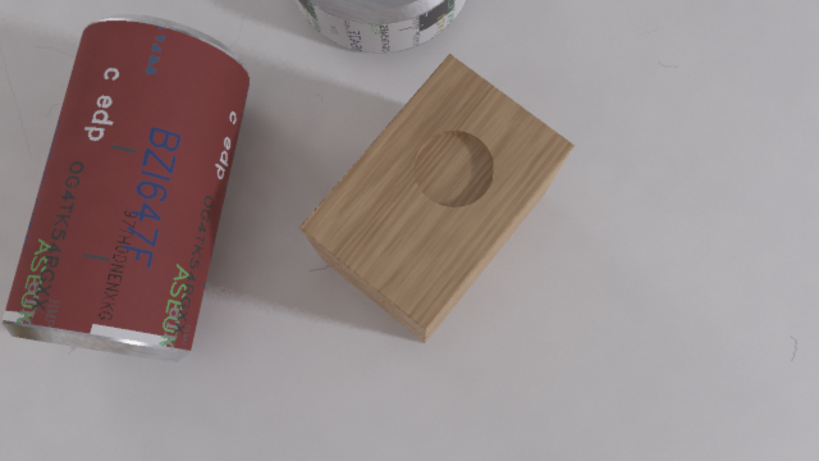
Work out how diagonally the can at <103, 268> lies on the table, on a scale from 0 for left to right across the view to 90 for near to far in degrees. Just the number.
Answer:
81
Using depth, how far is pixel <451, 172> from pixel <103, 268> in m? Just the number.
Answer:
0.124
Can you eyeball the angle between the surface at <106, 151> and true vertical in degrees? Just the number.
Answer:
87
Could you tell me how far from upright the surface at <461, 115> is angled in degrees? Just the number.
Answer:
90
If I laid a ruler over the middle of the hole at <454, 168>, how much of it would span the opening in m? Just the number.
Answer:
0.028
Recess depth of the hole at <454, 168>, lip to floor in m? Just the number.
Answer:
0.004
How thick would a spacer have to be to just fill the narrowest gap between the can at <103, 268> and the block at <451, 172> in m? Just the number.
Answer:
0.038
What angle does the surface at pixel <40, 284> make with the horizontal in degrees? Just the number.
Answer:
19
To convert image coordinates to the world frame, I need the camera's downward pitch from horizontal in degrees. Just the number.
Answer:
77
